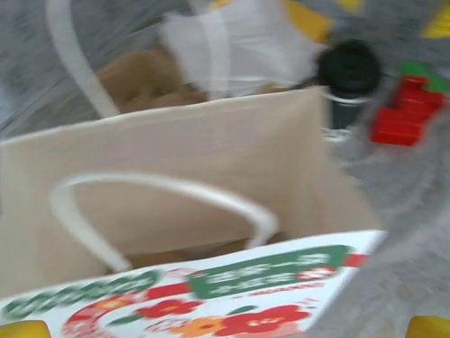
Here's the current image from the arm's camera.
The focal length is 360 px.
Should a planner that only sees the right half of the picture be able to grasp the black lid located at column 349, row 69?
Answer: Yes
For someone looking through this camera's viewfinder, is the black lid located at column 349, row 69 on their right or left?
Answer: Right
